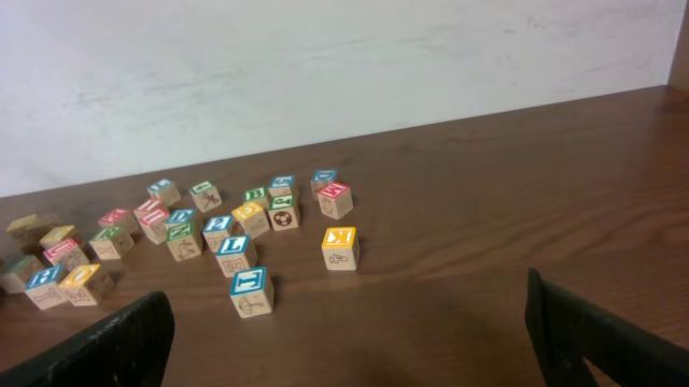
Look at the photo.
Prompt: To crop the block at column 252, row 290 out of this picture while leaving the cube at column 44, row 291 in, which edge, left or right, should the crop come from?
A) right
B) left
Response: A) right

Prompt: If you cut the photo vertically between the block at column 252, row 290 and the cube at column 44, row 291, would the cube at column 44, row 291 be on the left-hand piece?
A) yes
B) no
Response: A) yes

